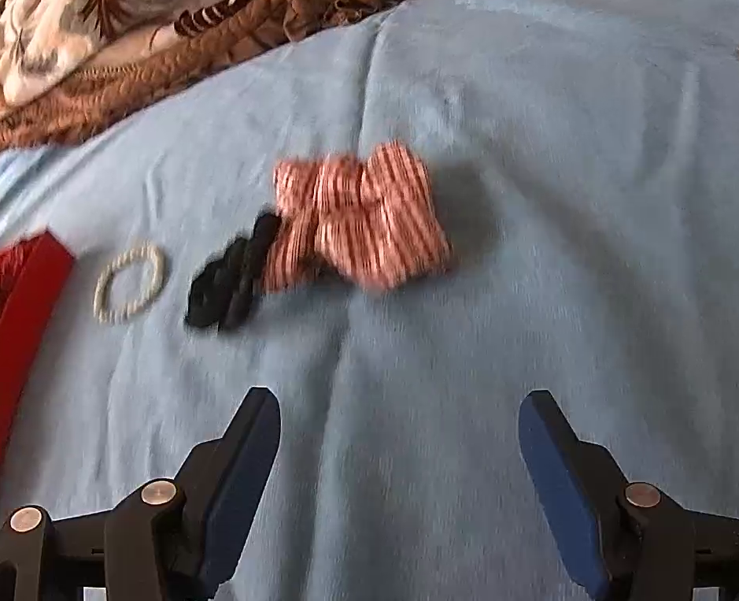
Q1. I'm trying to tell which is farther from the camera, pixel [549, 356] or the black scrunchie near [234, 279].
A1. the black scrunchie near [234, 279]

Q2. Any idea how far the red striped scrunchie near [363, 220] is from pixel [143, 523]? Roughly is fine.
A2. 14 cm

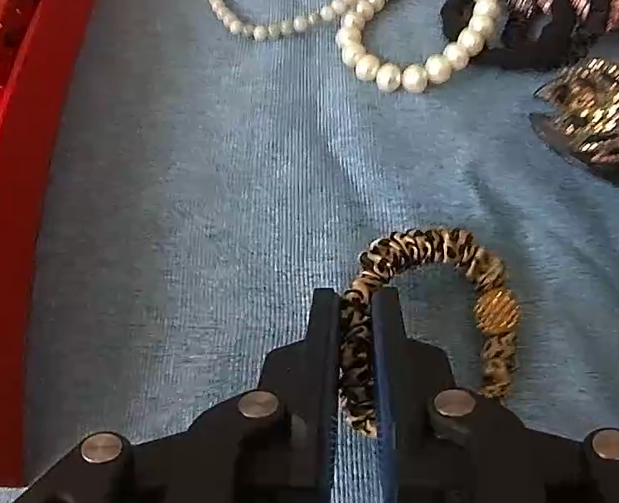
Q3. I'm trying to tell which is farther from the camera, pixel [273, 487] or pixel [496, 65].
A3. pixel [496, 65]

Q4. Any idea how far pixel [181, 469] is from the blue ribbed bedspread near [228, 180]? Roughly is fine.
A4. 11 cm

